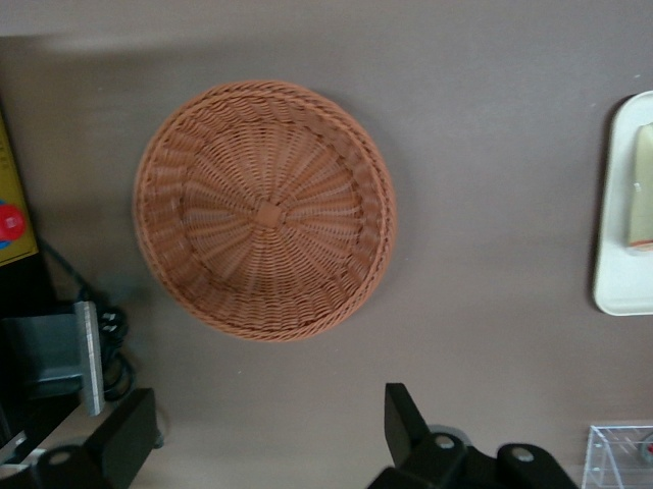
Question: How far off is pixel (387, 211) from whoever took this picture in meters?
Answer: 0.427

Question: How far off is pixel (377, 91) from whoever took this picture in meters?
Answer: 0.446

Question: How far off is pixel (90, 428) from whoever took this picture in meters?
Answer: 0.596

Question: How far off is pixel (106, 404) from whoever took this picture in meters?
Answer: 0.577

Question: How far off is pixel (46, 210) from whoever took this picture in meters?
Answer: 0.504

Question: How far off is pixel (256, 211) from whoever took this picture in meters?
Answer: 0.479

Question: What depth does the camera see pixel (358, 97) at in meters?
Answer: 0.449

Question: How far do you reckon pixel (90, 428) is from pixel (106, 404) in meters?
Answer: 0.059

